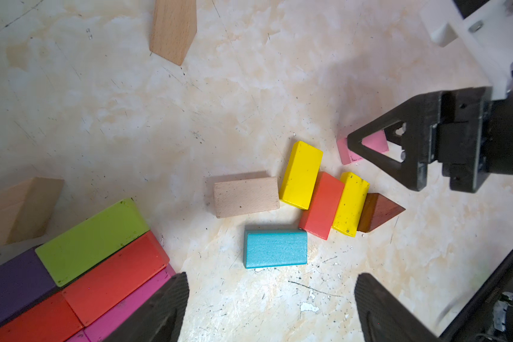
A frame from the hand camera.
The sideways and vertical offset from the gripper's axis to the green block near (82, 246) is 5.2 inches left and 0.8 inches down.
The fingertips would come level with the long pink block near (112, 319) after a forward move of 0.9 inches.
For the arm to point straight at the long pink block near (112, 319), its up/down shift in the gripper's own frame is 2.5 inches down.
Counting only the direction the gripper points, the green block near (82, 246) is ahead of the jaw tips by 1.7 inches.
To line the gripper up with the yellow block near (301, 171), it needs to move 1.3 inches right.
